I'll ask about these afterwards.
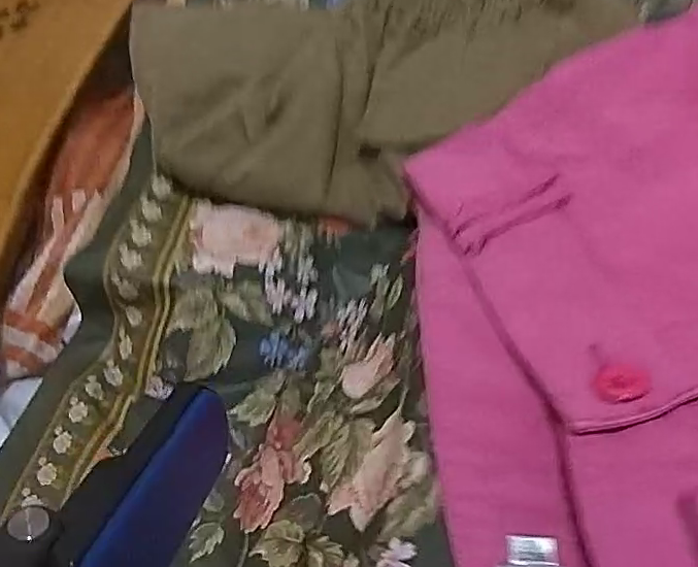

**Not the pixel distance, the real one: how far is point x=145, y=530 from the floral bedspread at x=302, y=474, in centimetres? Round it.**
15 cm.

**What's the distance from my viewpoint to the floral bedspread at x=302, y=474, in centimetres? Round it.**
23 cm.

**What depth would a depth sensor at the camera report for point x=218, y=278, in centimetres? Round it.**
32 cm.

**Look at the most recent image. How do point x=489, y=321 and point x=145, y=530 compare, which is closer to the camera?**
Point x=145, y=530.

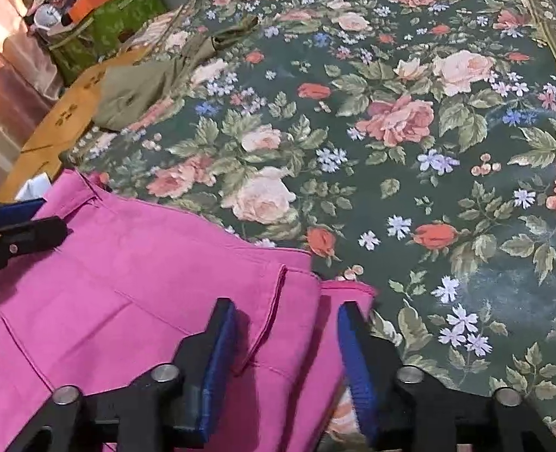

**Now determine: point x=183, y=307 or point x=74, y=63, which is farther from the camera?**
Point x=74, y=63.

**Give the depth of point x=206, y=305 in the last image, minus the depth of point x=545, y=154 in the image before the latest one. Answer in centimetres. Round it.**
-12 cm.

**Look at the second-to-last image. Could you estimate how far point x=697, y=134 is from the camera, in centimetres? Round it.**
23 cm.

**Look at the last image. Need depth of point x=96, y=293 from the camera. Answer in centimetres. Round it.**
14 cm.

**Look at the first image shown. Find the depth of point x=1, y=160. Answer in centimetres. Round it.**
46 cm.

